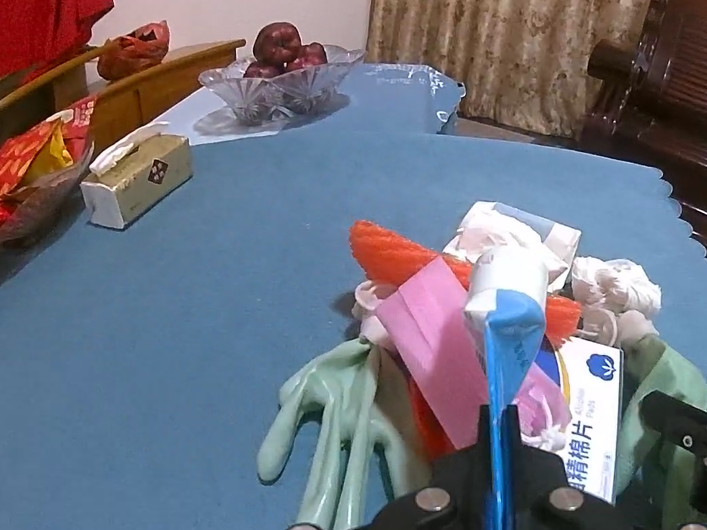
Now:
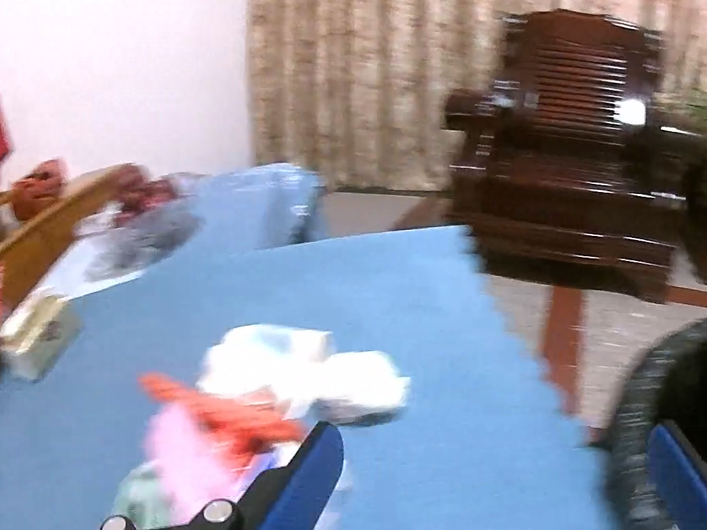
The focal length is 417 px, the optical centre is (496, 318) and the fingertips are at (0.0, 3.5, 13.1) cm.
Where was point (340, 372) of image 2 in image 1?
[615, 276]
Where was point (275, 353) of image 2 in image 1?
[538, 238]
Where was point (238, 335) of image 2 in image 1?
[490, 209]
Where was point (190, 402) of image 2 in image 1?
[449, 267]
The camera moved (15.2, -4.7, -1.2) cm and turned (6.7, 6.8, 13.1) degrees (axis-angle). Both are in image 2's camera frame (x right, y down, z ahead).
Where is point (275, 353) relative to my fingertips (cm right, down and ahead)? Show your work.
Same point in image 1: (538, 238)
Lens distortion: too large to triangulate
Depth by eye ≈ 29.9 cm
Right of the camera ≈ -17.7 cm
Down from the camera ≈ 2.8 cm
Offset = (right, down, depth) - fingertips = (-17.7, 2.8, 29.9) - (0.0, 3.5, 13.1) = (-17.7, -0.7, 16.8) cm
Between the fingers? no
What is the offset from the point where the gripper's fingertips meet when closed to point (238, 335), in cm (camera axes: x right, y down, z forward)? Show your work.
Same point in image 1: (490, 209)
Lens distortion: too large to triangulate
Depth by eye ≈ 29.0 cm
Right of the camera ≈ -20.9 cm
Down from the camera ≈ 1.4 cm
Offset = (right, down, depth) - fingertips = (-20.9, 1.4, 29.0) - (0.0, 3.5, 13.1) = (-20.9, -2.1, 15.9) cm
Between the fingers? no
